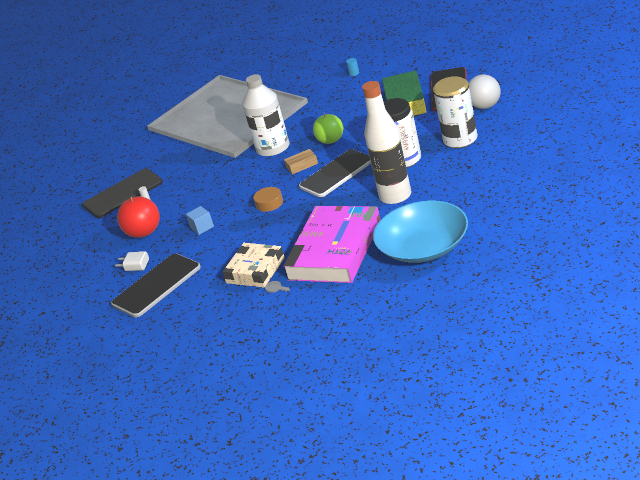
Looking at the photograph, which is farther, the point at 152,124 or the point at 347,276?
the point at 152,124

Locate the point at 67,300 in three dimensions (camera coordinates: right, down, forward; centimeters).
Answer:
(-45.3, 10.9, 229.2)

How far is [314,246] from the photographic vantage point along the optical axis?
2.20 m

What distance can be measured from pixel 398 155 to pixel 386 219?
12.4cm

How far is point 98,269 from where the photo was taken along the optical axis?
7.708 ft

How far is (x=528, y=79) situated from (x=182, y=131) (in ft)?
2.38

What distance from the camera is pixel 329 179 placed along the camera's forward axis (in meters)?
2.41

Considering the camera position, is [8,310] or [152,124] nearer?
[8,310]

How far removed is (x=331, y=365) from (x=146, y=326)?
36.8cm

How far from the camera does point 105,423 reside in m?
2.00

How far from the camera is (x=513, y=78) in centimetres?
257.1

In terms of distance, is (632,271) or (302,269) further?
(302,269)

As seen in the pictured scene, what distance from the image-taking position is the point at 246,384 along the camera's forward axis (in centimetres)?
200.2

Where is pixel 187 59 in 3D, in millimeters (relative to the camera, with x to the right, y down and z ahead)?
(-307, -419, 2963)

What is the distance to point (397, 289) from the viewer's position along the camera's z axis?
2.11 m

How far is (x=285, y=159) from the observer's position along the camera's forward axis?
2.48 m

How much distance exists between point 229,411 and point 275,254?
0.36 metres
